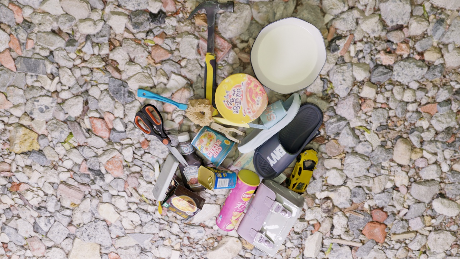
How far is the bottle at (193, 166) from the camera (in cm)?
104.5
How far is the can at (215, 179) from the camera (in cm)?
100.4
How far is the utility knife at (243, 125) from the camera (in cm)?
94.7
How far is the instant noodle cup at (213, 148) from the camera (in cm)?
99.8
